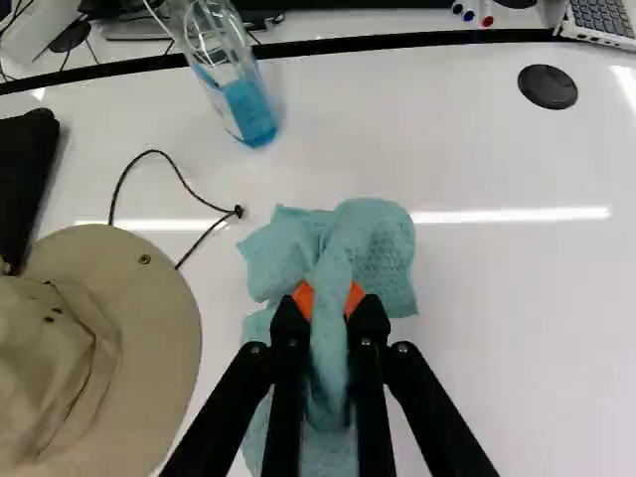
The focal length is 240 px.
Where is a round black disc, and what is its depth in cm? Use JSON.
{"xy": [547, 84], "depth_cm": 34.4}
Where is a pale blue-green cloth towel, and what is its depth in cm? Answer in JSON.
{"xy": [361, 242], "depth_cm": 15.2}
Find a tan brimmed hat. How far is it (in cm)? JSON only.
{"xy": [100, 327], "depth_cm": 24.0}
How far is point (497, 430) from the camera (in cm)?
22.6
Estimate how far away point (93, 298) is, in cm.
26.1
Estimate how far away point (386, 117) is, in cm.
34.0
